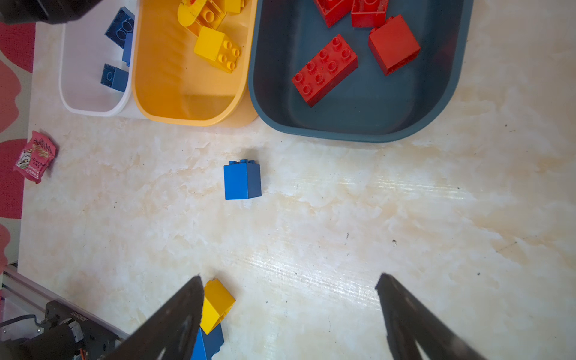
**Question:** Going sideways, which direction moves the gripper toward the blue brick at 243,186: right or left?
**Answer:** left

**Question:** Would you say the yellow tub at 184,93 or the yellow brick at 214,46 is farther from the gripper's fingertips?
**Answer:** yellow tub

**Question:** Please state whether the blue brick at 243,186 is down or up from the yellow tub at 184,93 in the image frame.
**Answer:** down

